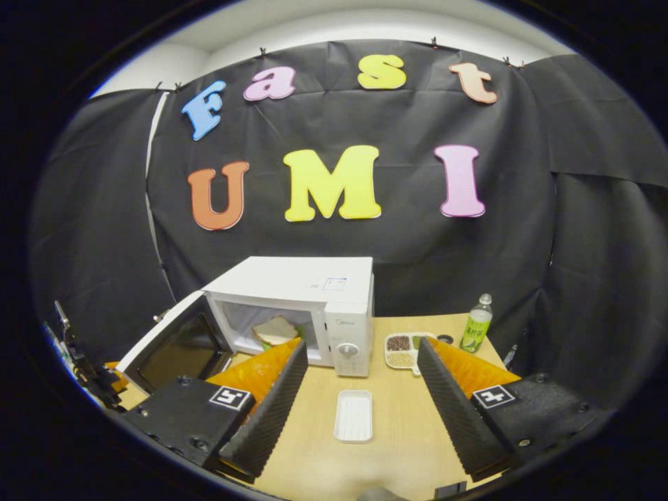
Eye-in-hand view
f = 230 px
Operator: What's the depth to point (226, 259)?
Robot: 35.7in
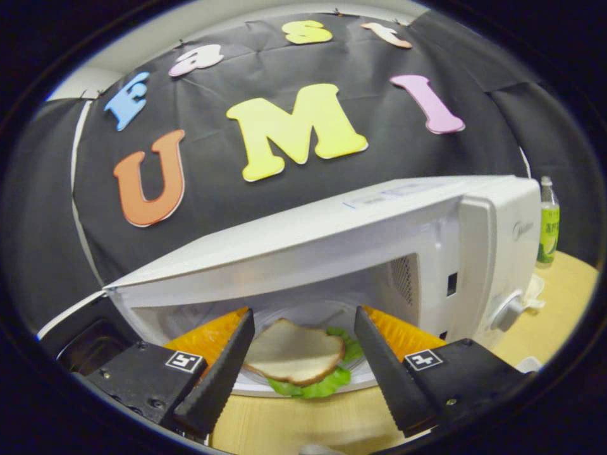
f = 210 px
Operator: What's the depth to point (315, 240)?
Robot: 4.3in
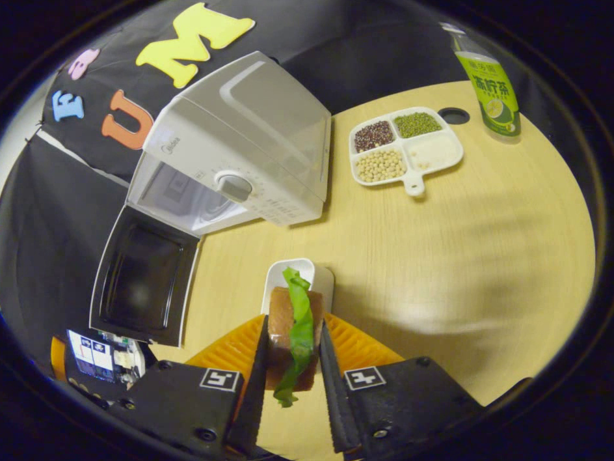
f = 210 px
Operator: What's the depth to point (209, 297)?
Robot: 15.2in
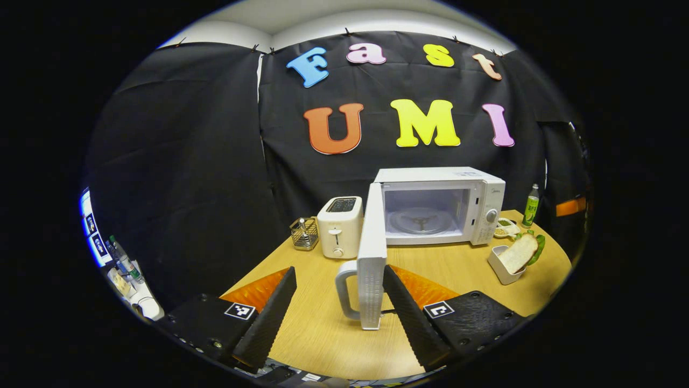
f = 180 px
Operator: What's the depth to point (347, 156)?
Robot: 31.2in
